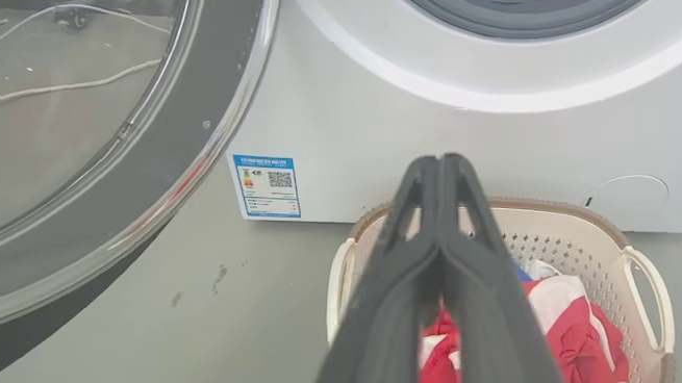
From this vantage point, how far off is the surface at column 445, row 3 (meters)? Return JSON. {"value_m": 0.471}
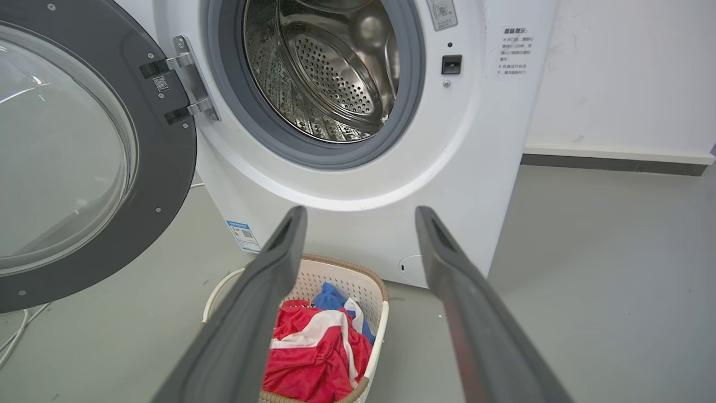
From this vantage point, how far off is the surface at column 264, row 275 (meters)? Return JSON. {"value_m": 0.080}
